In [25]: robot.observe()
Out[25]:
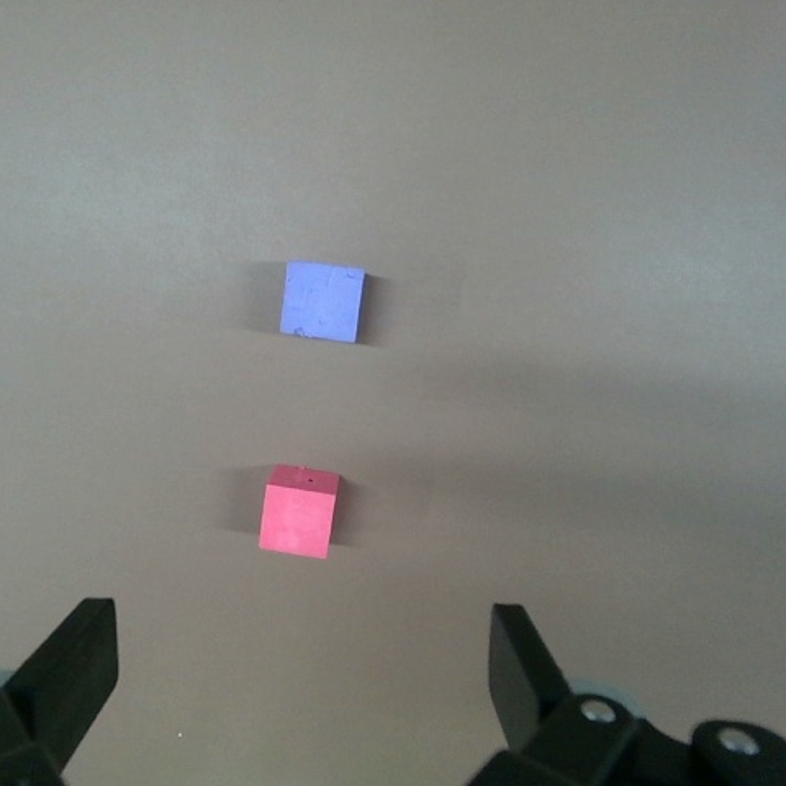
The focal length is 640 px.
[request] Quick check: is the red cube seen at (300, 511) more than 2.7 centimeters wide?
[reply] Yep.
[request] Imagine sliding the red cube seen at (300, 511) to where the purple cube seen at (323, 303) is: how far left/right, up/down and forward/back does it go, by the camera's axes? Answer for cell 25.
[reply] Right by 2.1 centimeters / up by 17.2 centimeters / back by 3.4 centimeters.
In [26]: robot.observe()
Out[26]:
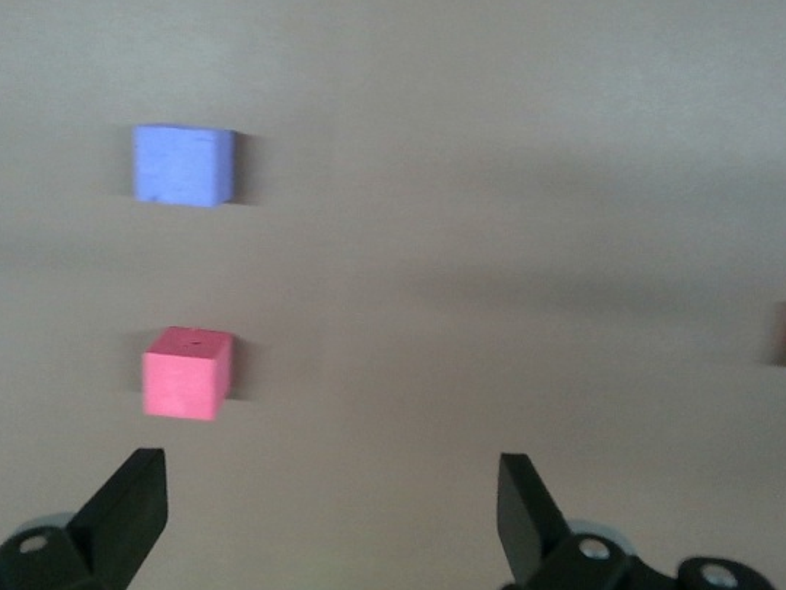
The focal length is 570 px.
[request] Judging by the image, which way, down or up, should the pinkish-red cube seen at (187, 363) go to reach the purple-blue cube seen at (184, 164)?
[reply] Up.
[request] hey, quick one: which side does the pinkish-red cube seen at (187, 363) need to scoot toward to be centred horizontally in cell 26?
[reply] Right.
